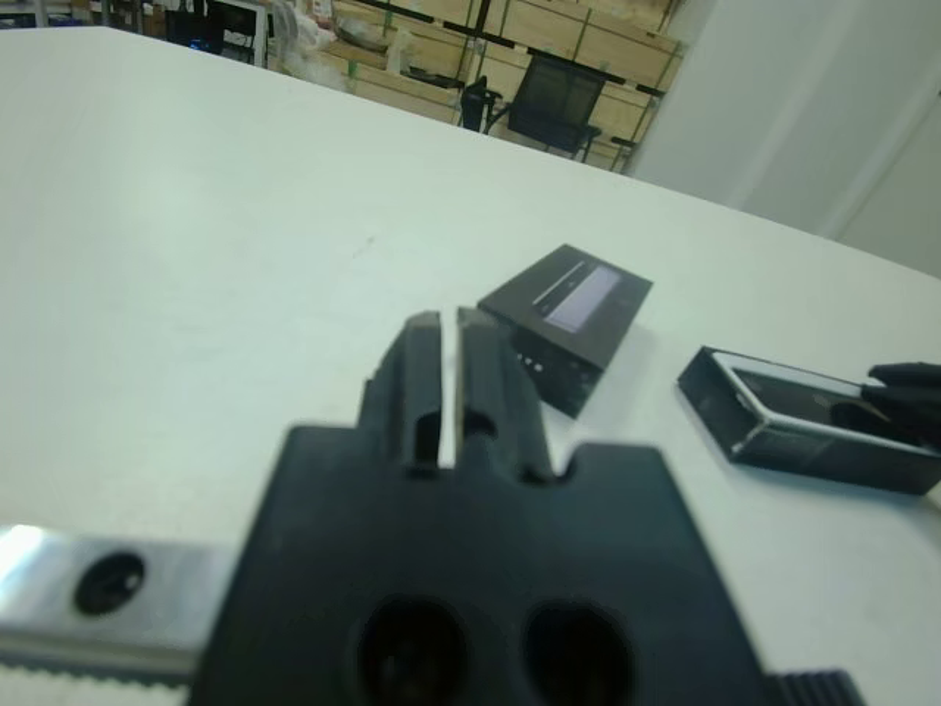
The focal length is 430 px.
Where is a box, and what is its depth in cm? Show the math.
Position in the image: (566, 309)
Edges: (501, 287), (613, 351)
Size in pixels = √((613 − 501)² + (351 − 287)²) = 129 px
Physical size ≈ 5.2 cm
Depth = focal length × physical size / size in pixels = 430 × 5.2 / 129 = 17.3 cm
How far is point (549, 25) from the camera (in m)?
2.143
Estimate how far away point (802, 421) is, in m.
0.165
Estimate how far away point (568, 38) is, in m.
2.153
